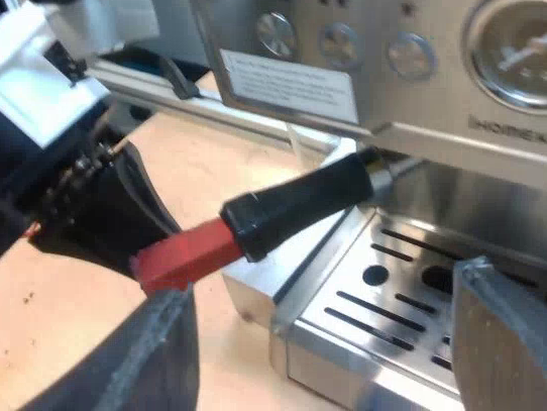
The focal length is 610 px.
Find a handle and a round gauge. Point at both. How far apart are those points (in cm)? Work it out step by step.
Handle: at (301, 194), depth ≈ 36.1 cm
Round gauge: at (533, 47), depth ≈ 19.3 cm
Gap in the image plane ≈ 9.0 cm
Depth gap = 36.1 − 19.3 = 16.8 cm
Total distance = √(gap in the image plane² + depth gap²) = √(9.0² + 16.8²) = 19.1 cm
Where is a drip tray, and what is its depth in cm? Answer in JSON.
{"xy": [402, 275], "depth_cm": 42.5}
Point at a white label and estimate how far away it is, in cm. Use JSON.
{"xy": [291, 83], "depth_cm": 26.8}
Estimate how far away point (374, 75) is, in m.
0.238
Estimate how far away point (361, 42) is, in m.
0.231
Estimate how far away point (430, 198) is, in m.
0.435
